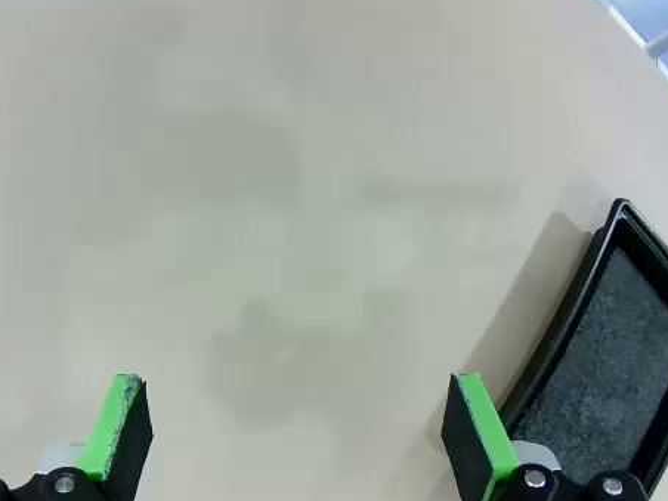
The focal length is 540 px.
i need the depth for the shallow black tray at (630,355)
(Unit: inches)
11.5in

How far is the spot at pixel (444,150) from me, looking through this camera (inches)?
11.2in

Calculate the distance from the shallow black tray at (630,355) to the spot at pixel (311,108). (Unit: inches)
9.5in

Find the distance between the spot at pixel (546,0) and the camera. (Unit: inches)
12.7in

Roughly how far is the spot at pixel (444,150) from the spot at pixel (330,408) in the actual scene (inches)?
5.9in

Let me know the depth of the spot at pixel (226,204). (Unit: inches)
9.9in

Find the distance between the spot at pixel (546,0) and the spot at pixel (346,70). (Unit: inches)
6.6in

